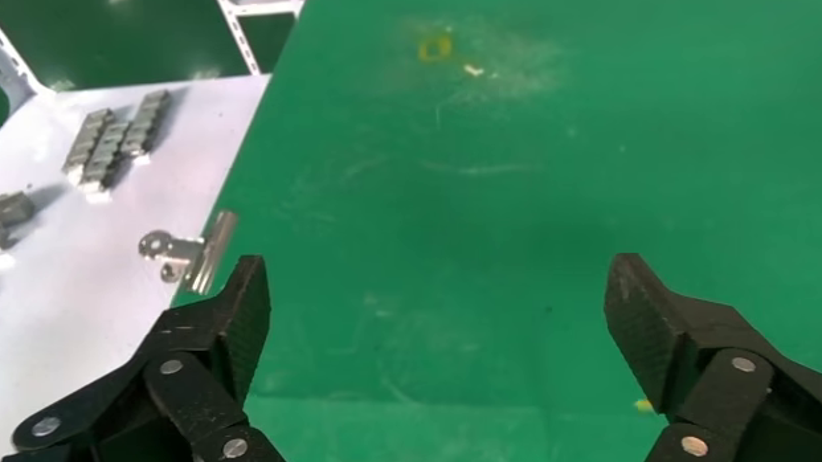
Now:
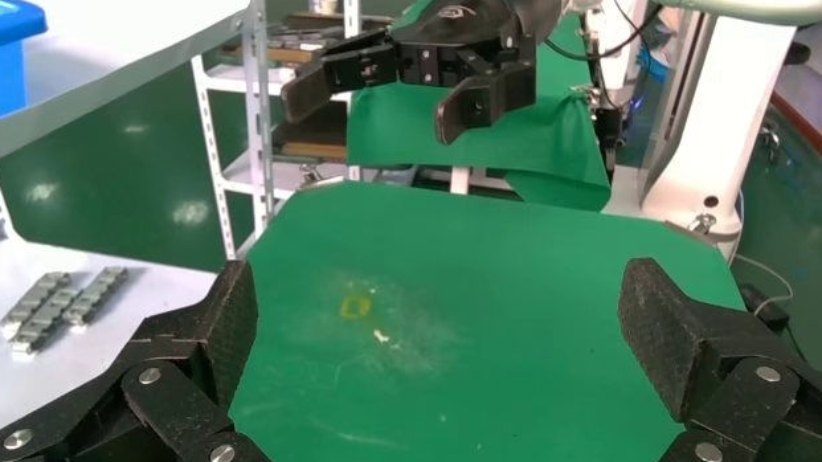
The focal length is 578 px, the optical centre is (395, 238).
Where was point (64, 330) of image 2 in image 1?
[127, 163]
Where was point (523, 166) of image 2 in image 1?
out of view
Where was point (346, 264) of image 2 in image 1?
[408, 9]
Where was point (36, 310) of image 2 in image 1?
[93, 150]
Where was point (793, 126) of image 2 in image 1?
out of view
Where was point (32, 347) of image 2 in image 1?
[103, 185]
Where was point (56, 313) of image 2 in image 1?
[113, 148]
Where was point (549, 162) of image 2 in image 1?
out of view
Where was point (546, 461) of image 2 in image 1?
[704, 147]
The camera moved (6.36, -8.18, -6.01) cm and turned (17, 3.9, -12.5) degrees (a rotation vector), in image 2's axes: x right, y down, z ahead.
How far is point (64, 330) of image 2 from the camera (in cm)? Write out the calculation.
Match in image 1: (127, 163)
Lens distortion: small
Without the rotation = (127, 163) rotated by (-17, -3.9, 12.5) degrees = (85, 272)
Shift in y = 272 - 330 = -58 px
Pixels from centre = 272 - 238 = 34 px
Depth = (focal length * move down - pixels from centre * move ahead) / shift = (578 * (-8.18) - 34 * (-6.01)) / (-58) = (-4728.04 - (-204.34)) / (-58) = -4523.7 / (-58) = 78.0 cm
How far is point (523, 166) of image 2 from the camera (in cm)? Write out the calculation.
Match in image 1: out of view, so can't triangulate
Depth by eye ~ 144.1 cm
